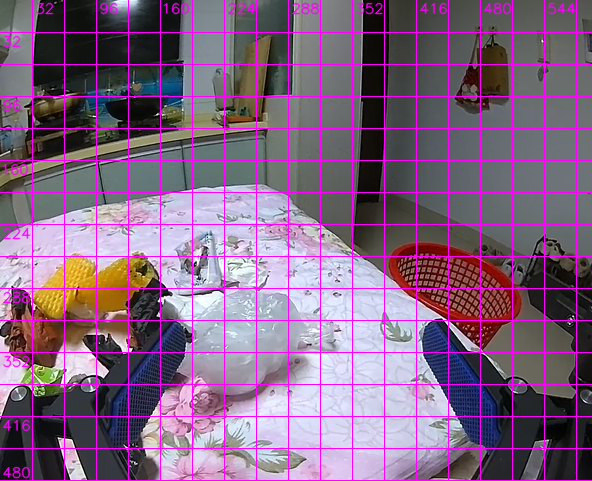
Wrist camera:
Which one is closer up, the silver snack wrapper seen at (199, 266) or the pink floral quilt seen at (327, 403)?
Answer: the pink floral quilt
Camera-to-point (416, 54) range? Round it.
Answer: around 184 cm
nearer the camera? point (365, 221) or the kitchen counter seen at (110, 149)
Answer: the kitchen counter seen at (110, 149)
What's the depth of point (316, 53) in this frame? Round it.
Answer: around 95 cm
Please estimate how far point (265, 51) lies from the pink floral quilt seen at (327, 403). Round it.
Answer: around 131 cm
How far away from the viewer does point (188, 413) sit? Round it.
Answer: around 18 cm
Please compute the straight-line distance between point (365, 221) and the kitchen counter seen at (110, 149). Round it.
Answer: around 177 cm
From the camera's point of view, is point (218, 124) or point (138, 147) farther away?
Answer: point (218, 124)
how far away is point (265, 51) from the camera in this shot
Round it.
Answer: around 110 cm
